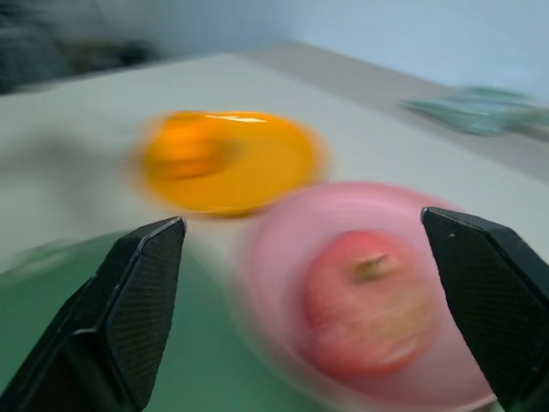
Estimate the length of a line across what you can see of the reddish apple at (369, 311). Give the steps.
Real span: about 8.7 cm
Edge pixels: (367, 231), (372, 374)
Span in the image = sqrt((372 - 367)^2 + (374 - 231)^2) = 143 px
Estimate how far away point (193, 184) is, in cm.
33.7
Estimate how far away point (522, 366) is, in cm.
6.2
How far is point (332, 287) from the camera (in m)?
0.198
